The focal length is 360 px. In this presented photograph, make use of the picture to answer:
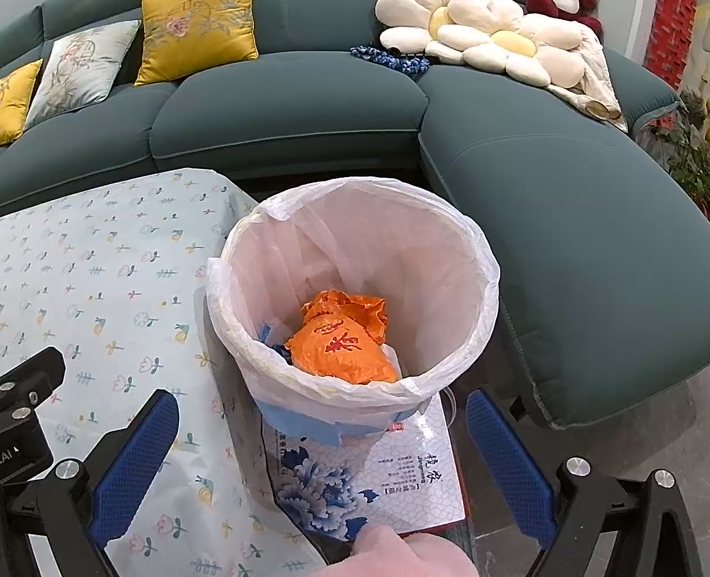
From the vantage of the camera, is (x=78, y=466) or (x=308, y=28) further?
(x=308, y=28)

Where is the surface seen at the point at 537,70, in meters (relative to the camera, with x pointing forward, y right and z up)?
(0.859, 0.585, 0.676)

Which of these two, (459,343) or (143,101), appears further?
(143,101)

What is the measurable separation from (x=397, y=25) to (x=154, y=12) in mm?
861

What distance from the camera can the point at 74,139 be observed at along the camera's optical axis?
692mm

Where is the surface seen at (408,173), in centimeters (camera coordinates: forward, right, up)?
(104.5, 16.5, 34.7)

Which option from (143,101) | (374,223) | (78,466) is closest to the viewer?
(78,466)

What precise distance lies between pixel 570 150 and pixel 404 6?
83.2 centimetres

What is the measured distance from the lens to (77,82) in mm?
755

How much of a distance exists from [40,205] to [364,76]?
80.4cm

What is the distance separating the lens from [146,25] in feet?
2.732

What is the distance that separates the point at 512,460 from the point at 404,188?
335 millimetres

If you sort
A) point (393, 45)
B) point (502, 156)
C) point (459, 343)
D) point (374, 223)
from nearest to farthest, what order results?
point (459, 343)
point (374, 223)
point (502, 156)
point (393, 45)

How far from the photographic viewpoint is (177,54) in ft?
2.815

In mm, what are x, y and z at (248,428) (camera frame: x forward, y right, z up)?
(331, -105, -142)

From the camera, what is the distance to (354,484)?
42.1cm

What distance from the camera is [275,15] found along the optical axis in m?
0.970

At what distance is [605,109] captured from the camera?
2.391 ft

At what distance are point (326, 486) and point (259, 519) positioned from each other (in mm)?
155

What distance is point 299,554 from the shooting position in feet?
0.805

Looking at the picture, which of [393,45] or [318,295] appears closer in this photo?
[318,295]

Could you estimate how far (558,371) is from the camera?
394mm

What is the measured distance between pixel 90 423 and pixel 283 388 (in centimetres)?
17.3
